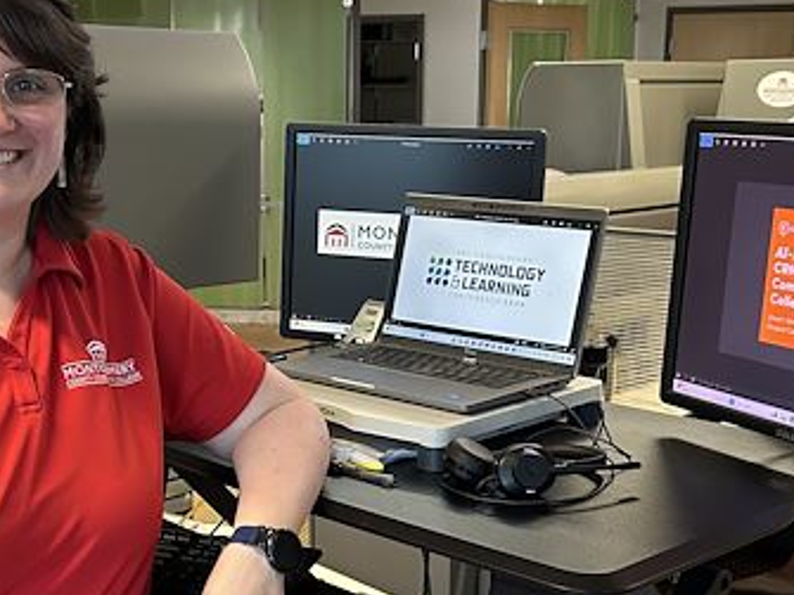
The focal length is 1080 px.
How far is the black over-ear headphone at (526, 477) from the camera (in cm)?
114.6
